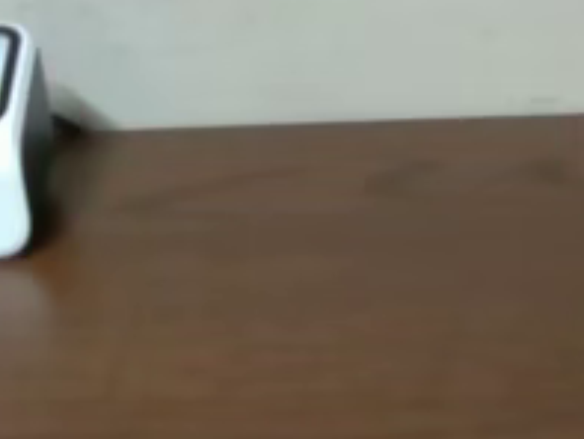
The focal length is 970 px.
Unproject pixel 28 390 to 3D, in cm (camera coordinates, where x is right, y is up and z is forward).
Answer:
(-10.7, -7.0, 39.9)

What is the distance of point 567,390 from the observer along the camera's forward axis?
1.214 ft

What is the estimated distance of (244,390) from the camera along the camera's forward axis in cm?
38.7

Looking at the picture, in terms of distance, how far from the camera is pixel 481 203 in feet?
1.676

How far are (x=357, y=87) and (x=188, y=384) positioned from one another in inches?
10.58

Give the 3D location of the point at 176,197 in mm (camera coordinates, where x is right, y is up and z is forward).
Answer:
(-63, 12, 541)

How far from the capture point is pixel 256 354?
16.11 inches

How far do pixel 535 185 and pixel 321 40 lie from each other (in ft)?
0.525

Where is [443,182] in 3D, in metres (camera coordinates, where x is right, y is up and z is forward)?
(0.085, 0.020, 0.535)

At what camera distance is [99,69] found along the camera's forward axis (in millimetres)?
611

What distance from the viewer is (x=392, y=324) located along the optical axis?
419mm

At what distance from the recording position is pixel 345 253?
47.5cm

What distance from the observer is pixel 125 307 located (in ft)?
1.469

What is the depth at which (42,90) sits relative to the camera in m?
0.544

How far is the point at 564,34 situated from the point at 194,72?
0.745 feet

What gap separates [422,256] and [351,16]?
0.598ft
